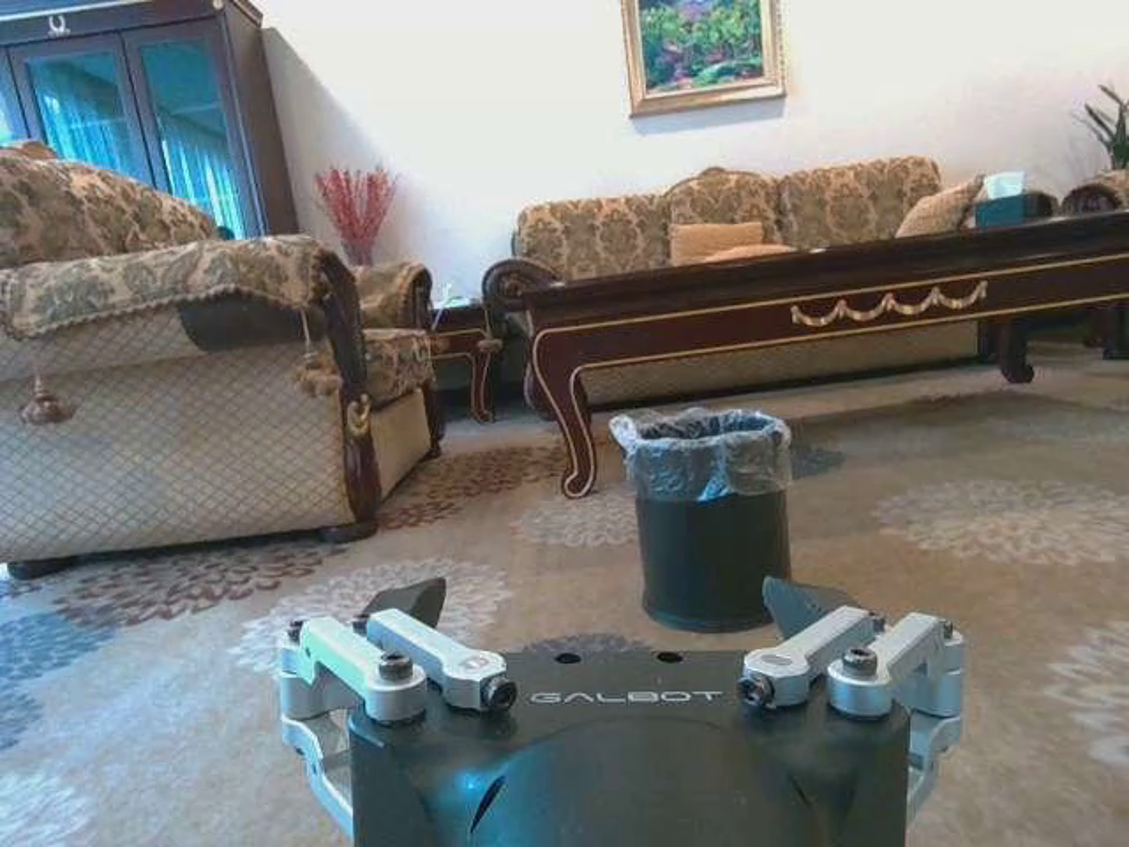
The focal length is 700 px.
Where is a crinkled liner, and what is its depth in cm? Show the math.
Pixel: (695, 454)
Edges: (625, 454), (789, 454)
Size in the image = 789 - 625 = 164 px
Real size ≈ 22.3 cm
Depth = focal length · real size / size in the image = 700 · 22.3 / 164 = 95.2 cm
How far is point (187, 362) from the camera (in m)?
1.445
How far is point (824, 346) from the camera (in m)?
2.724
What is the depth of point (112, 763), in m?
0.814
